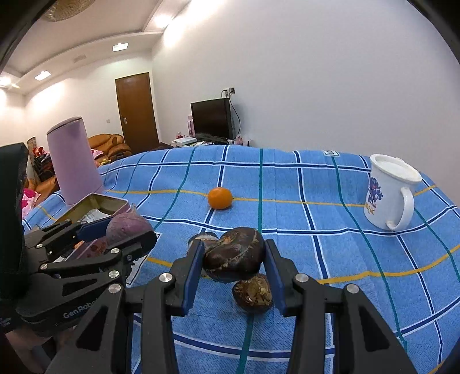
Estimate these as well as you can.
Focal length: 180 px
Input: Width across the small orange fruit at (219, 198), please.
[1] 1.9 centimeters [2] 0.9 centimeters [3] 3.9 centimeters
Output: 3
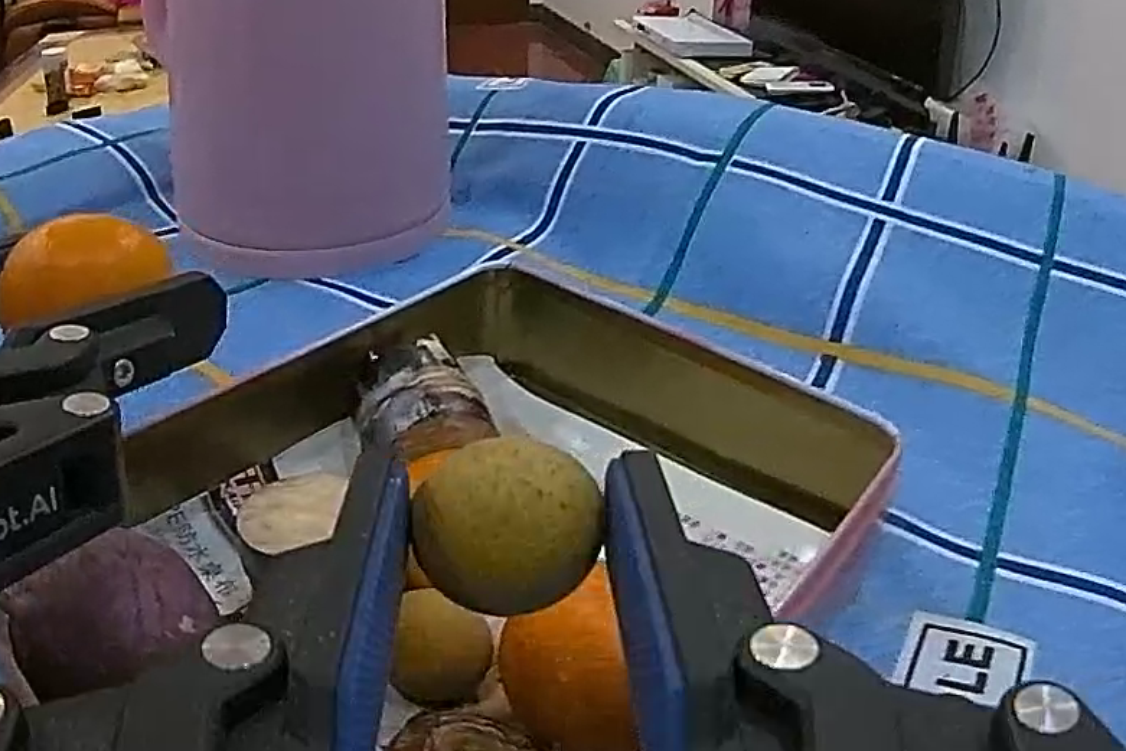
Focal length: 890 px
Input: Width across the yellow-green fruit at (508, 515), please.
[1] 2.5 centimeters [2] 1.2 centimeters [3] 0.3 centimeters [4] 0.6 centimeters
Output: 1
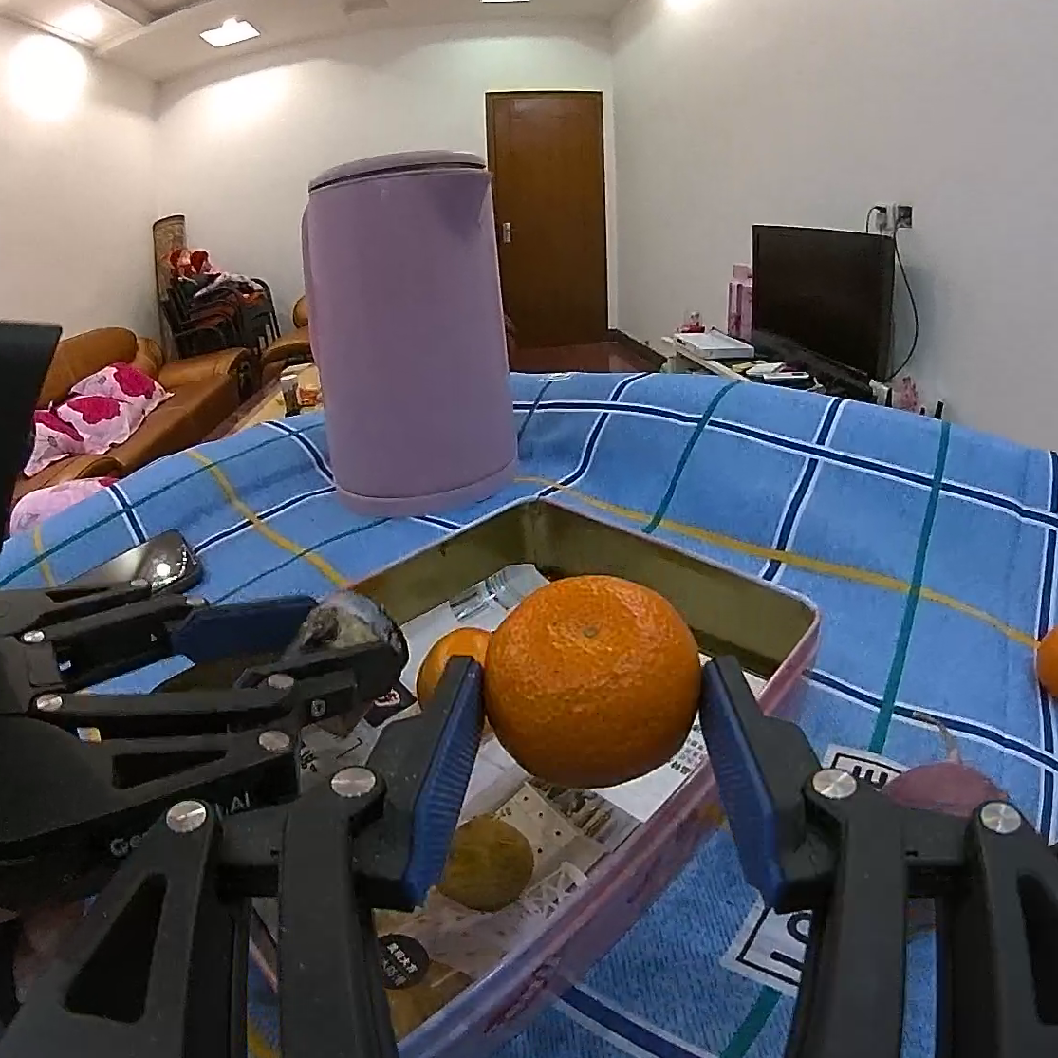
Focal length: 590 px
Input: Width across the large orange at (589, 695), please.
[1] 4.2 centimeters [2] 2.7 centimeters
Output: 1
